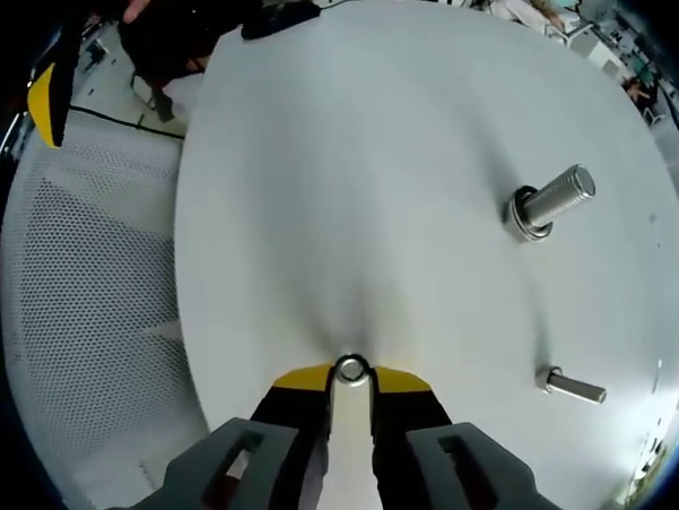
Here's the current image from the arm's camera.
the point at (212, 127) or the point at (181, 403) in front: The point at (181, 403).
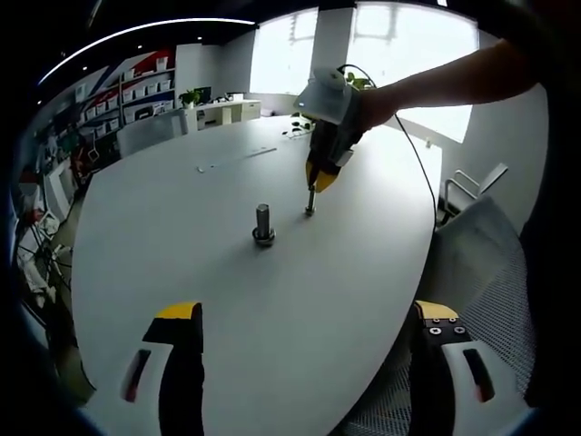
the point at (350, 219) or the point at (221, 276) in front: The point at (221, 276).
